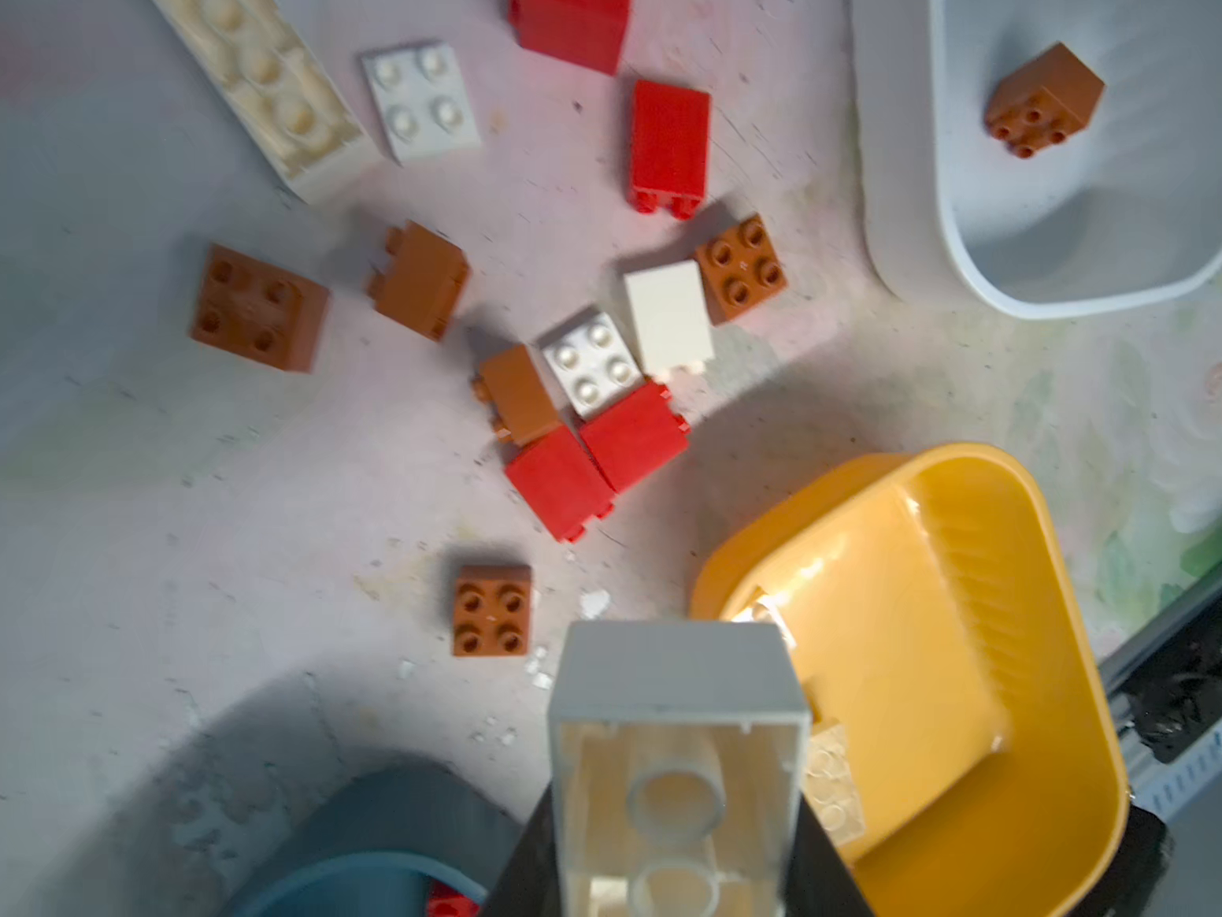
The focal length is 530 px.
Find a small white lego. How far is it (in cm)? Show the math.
Position in the image: (427, 114)
Edges: (380, 114), (464, 87)
Apparent span = sqrt((464 - 380)^2 + (114 - 87)^2) = 88 px
Actual span: about 3.3 cm
Distance from the camera = focal length * actual span / apparent span = 530 * 3.3 / 88 = 19.9 cm
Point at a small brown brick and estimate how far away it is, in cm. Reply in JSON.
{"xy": [490, 607], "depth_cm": 22.2}
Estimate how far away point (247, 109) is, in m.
0.178
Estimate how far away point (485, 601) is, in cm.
22.0
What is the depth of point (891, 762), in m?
0.307
